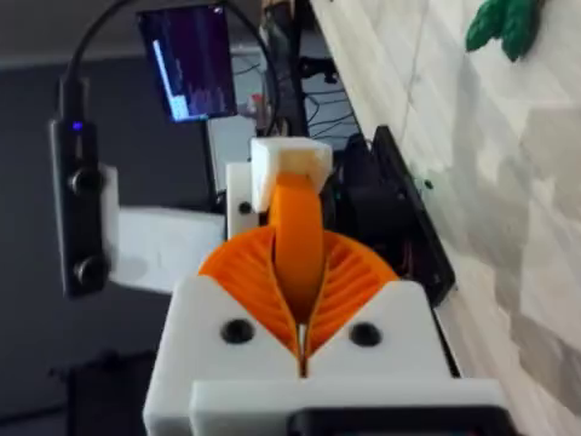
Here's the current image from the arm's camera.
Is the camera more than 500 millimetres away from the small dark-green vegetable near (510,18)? no
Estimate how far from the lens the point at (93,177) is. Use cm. 30.0
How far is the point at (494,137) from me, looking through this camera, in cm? 31.2
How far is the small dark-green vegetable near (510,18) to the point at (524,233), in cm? 13.6
